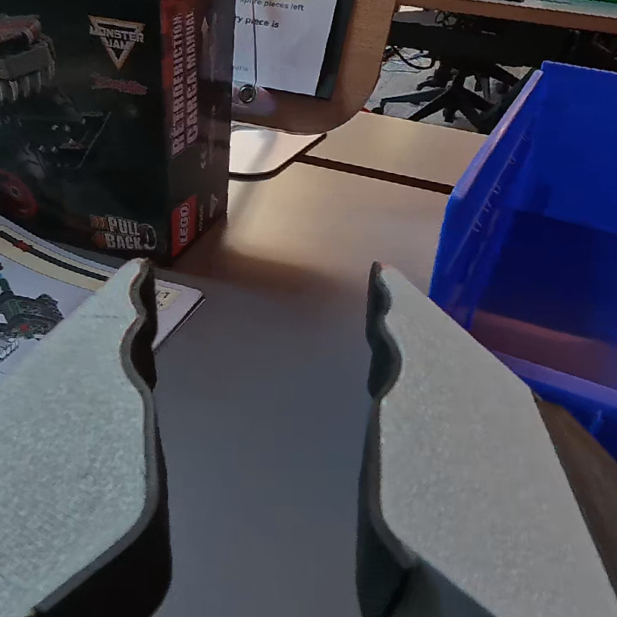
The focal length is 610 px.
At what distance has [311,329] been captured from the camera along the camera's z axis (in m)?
0.318

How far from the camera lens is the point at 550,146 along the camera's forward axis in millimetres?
443

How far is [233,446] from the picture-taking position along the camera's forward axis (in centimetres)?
24.3

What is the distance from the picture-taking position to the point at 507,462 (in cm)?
8.4

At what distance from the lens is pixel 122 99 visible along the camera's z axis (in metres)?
0.300

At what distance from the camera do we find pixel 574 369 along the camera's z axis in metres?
0.315

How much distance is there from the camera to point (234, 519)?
214mm

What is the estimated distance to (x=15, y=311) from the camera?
297 millimetres
